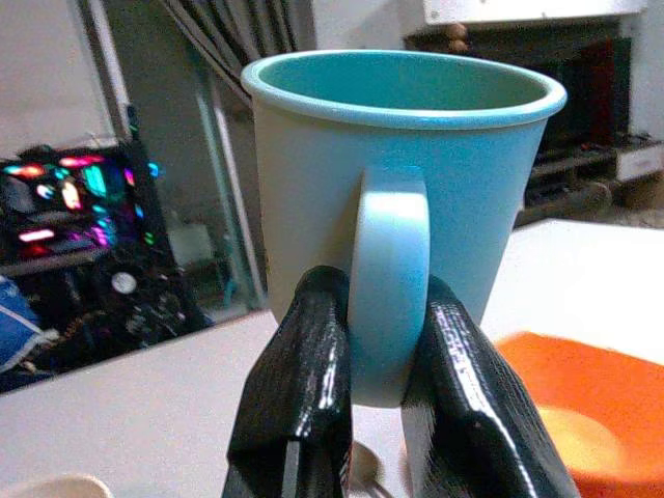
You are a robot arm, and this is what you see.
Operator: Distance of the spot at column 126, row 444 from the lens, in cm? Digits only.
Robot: 45.6
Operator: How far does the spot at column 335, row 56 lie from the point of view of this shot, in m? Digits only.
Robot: 0.146
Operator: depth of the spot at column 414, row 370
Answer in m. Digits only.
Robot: 0.074
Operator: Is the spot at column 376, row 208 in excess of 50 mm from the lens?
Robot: Yep
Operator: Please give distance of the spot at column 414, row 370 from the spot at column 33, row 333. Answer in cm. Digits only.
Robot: 89.5
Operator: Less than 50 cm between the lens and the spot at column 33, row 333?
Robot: Nope
